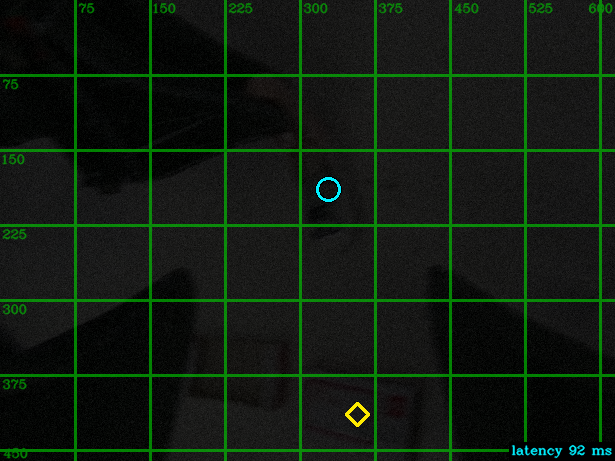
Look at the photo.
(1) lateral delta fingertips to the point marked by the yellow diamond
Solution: Right by 22 millimetres.
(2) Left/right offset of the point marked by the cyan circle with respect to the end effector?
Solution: Right by 7 millimetres.
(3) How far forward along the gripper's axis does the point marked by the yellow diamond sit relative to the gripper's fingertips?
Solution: Approximately 14 millimetres.
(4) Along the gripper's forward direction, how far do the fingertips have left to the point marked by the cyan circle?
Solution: Approximately 116 millimetres.
